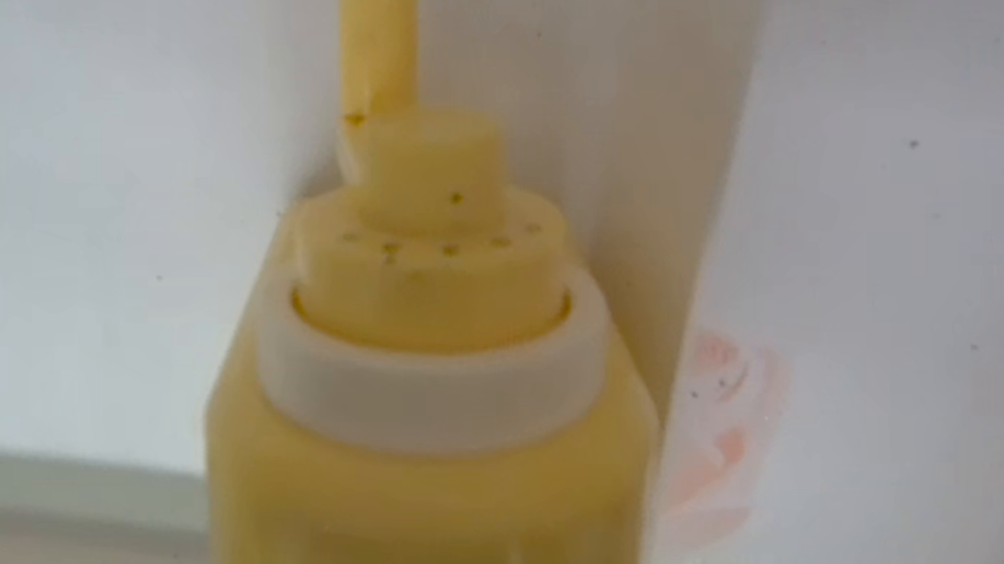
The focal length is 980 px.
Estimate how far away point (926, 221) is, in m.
0.162
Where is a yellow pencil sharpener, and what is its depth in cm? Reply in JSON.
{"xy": [419, 556], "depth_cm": 8.4}
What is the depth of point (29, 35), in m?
0.154
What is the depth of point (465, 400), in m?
0.089
